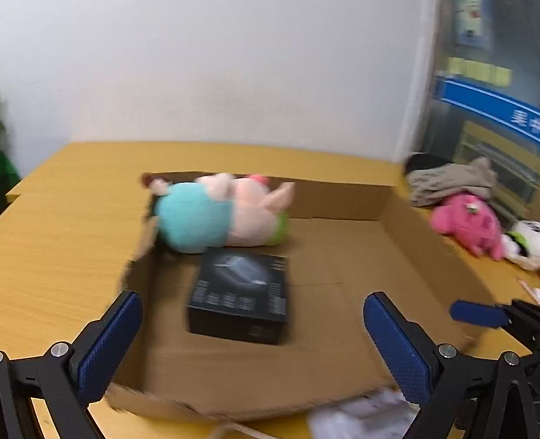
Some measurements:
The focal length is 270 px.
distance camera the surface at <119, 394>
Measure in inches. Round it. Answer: Somewhere near 5 inches.
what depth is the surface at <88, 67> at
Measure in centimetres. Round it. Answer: Depth: 60 centimetres.
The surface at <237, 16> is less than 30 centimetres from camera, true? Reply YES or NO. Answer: NO
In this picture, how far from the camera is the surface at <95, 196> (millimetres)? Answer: The camera is 459 millimetres from the surface at <95, 196>.
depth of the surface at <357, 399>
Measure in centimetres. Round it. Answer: It's roughly 21 centimetres from the lens.
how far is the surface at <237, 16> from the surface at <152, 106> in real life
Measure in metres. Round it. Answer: It's about 0.39 metres.
